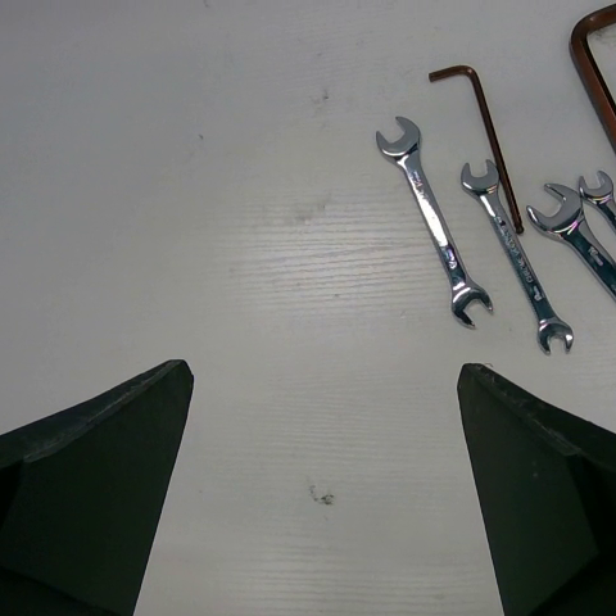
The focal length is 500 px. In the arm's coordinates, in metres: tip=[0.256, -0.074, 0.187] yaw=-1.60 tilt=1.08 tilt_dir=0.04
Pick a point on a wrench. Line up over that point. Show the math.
Wrench: at (484, 186)
Going straight down, the gripper lands at: (369, 394)
Gap right in the image: about 0.076 m
Gap up in the image: about 0.133 m
Image right, in the arm's axes = (cos(yaw), sin(yaw)) = (cos(-1.60), sin(-1.60)) = (-0.029, -1.000)
Image up, in the arm's axes = (-sin(yaw), cos(yaw)) = (1.000, -0.029)
Move = gap right * image right + gap up * image up = 0.076 * (-0.029, -1.000) + 0.133 * (1.000, -0.029) = (0.131, -0.080) m
New position = tip + move = (0.256, -0.074) + (0.131, -0.080) = (0.387, -0.154) m
Distance to move = sqrt(0.131^2 + (-0.080)^2) = 0.153 m
Already lined up (within 0.02 m)? 0.153 >= 0.02, so no
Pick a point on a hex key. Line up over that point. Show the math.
Hex key: at (462, 69)
Going straight down, the gripper lands at: (369, 394)
Gap right in the image: about 0.066 m
Gap up in the image: about 0.219 m
Image right, in the arm's axes = (cos(yaw), sin(yaw)) = (cos(-1.60), sin(-1.60)) = (-0.029, -1.000)
Image up, in the arm's axes = (-sin(yaw), cos(yaw)) = (1.000, -0.029)
Move = gap right * image right + gap up * image up = 0.066 * (-0.029, -1.000) + 0.219 * (1.000, -0.029) = (0.217, -0.072) m
New position = tip + move = (0.256, -0.074) + (0.217, -0.072) = (0.473, -0.146) m
Distance to move = sqrt(0.217^2 + (-0.072)^2) = 0.229 m
Already lined up (within 0.02 m)? 0.229 >= 0.02, so no
